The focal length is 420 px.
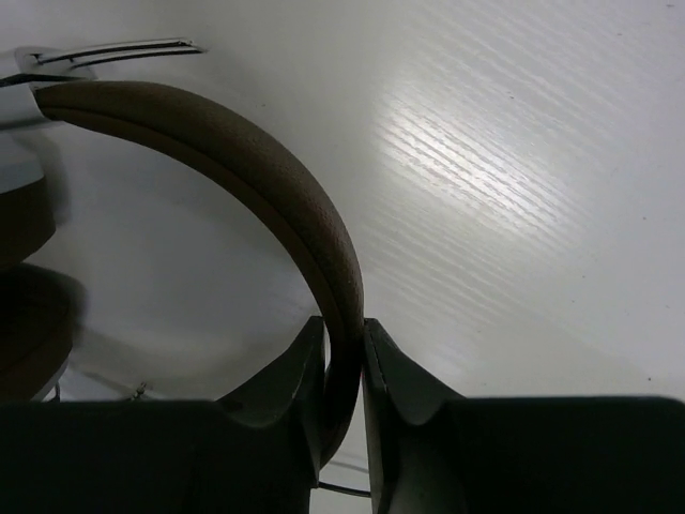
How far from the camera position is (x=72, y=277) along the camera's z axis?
0.17m

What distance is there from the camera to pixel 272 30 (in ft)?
0.46

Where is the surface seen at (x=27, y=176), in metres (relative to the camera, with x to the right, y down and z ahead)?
(-0.105, -0.028, 0.136)

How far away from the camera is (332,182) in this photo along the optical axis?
161mm

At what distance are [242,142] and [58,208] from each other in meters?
0.10

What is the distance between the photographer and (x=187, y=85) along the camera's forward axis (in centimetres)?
14.6

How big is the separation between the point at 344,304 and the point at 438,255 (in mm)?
68

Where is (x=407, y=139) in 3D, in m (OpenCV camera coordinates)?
(0.021, -0.045, 0.155)

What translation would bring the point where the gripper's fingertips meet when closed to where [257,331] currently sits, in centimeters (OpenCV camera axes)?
(-3.8, 0.9, 3.5)

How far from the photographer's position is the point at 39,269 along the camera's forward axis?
170mm

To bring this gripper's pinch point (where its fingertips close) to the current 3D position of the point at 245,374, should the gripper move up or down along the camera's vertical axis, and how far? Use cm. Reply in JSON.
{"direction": "down", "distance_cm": 3.0}

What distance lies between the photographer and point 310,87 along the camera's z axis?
0.15 meters

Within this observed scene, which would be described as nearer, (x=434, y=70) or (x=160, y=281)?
(x=434, y=70)

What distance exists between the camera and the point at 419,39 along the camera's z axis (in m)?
0.14

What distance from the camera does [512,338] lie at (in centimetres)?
18.9

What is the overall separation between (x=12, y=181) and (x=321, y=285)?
0.340 ft

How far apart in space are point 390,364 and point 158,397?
0.15 m

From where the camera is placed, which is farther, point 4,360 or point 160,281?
point 160,281

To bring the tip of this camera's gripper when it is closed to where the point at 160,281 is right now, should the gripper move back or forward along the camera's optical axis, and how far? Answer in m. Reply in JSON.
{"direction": "forward", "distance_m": 0.025}

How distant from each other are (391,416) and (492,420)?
0.03 meters

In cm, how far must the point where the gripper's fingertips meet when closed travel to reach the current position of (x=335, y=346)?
2.7

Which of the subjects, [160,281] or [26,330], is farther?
[160,281]

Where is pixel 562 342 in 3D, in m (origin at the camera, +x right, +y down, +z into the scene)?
(0.097, 0.036, 0.191)

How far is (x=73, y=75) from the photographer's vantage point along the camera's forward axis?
14.2 centimetres

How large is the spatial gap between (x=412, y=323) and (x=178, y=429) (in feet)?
0.52
